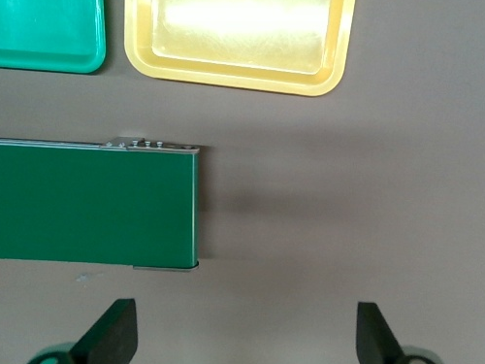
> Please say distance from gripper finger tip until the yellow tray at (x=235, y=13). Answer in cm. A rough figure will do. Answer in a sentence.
The straight-line distance between the gripper tips and the yellow tray is 40 cm.
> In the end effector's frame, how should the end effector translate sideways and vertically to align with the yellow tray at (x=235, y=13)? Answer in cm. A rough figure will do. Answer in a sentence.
In gripper coordinates, pointing the fingers straight at the yellow tray at (x=235, y=13) calls for a shift of 4 cm to the left and 22 cm up.
